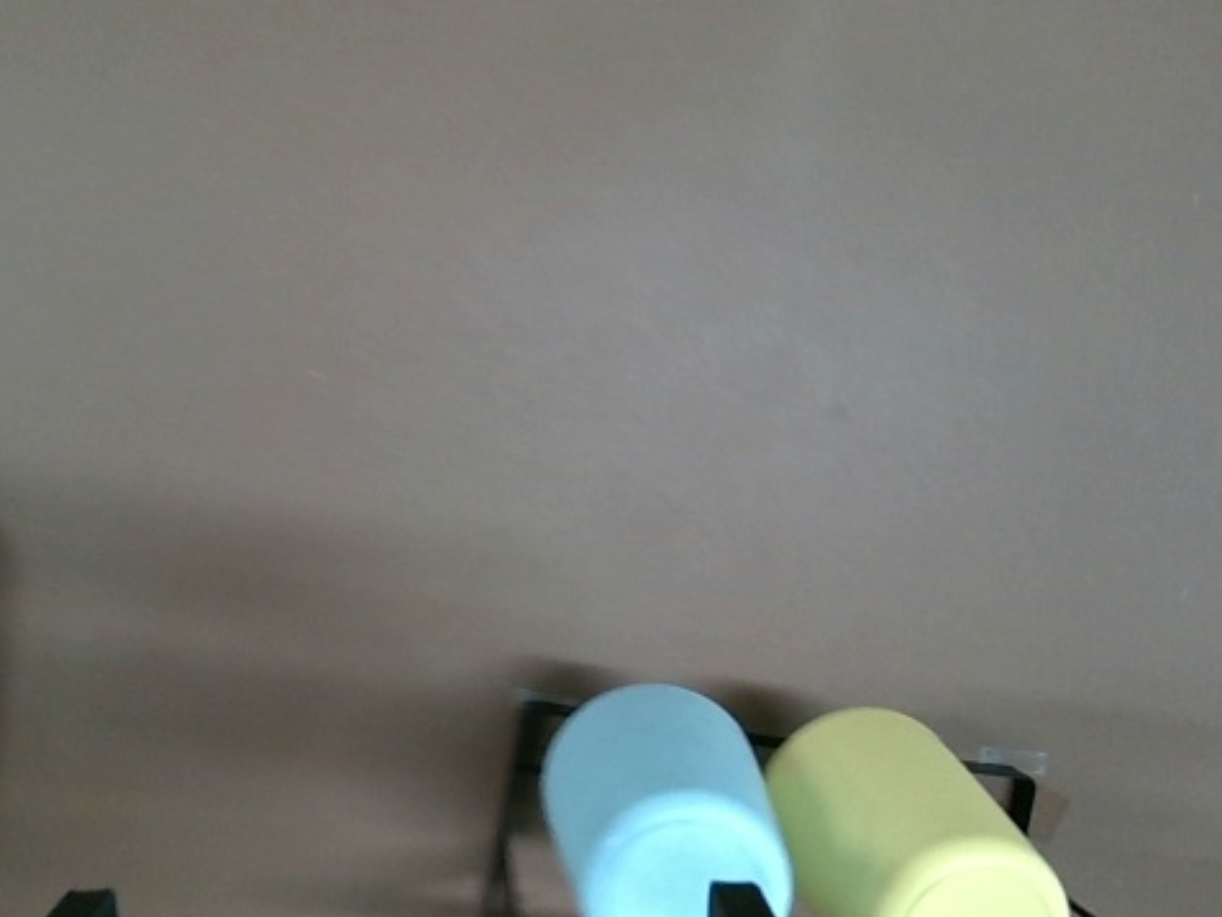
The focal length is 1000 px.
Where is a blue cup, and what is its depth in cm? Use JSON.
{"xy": [659, 831], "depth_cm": 27.6}
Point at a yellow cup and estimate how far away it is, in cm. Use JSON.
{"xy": [913, 867], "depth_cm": 26.9}
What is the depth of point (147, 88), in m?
0.392
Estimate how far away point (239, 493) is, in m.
0.410
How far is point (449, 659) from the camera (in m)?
0.421
